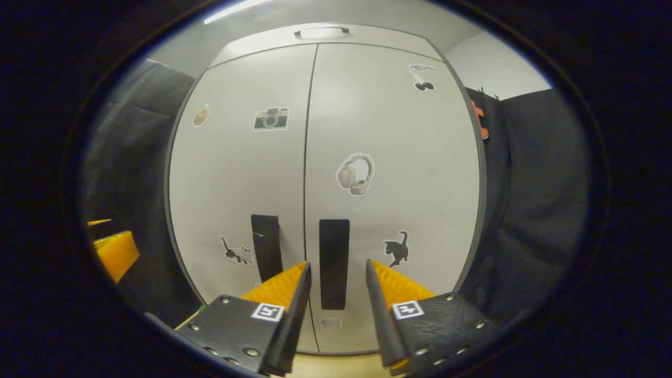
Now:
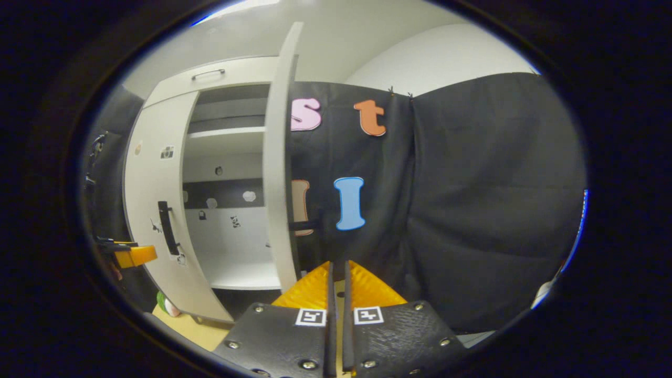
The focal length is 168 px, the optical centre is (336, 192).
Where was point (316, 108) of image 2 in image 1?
hidden
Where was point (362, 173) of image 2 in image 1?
hidden
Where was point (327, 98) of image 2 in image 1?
hidden
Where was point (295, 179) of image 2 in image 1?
hidden
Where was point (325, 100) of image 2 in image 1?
hidden
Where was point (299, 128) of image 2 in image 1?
hidden
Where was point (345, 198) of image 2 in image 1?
hidden
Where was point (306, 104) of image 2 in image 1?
hidden
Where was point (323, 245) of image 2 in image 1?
hidden
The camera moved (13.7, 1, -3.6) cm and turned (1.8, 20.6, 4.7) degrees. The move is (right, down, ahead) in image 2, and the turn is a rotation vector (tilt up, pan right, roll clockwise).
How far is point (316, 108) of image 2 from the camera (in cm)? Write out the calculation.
Match in image 1: hidden, so can't triangulate
Estimated depth: about 46.1 cm
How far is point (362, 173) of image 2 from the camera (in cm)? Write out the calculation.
Match in image 1: hidden, so can't triangulate
Estimated depth: about 48.9 cm
